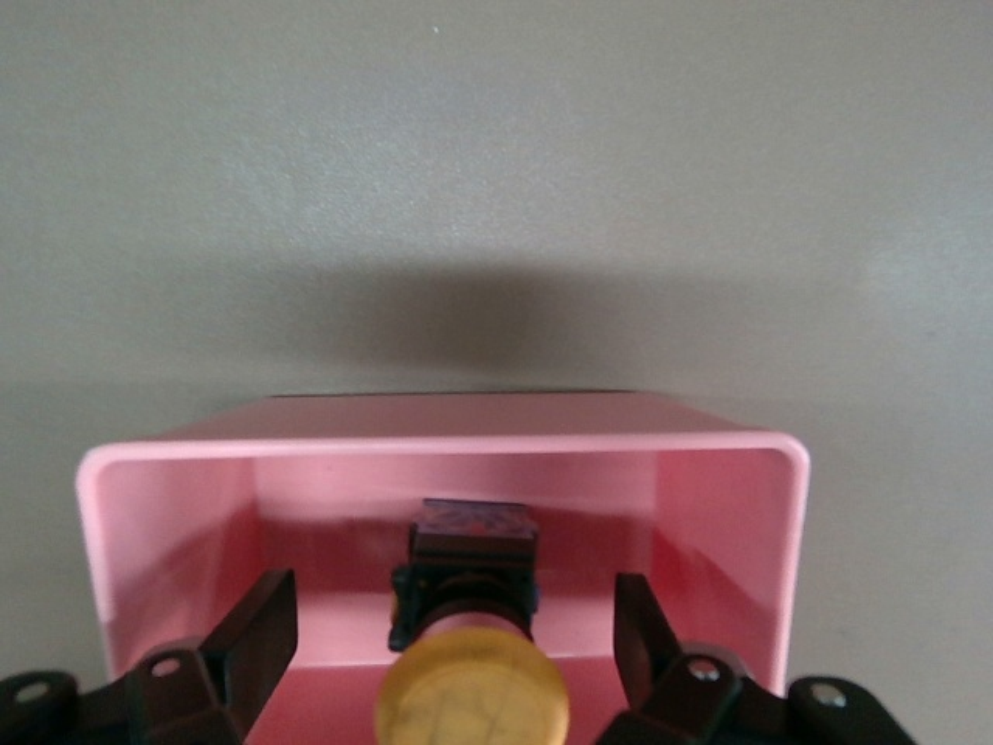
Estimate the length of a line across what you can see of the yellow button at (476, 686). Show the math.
Actual span ≈ 3.6 cm
Edge pixels: (382, 686), (563, 686)
Apparent span = 563 − 382 = 181 px
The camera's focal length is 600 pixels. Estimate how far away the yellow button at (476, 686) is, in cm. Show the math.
Distance = focal length × actual span / apparent span = 600 × 3.6 / 181 = 11.9 cm
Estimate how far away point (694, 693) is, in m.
0.101
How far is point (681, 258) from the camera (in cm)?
18.5
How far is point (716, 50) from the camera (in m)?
0.173
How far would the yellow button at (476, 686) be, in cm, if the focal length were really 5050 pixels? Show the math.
Distance = focal length × actual span / apparent span = 5050 × 3.6 / 181 = 100.4 cm
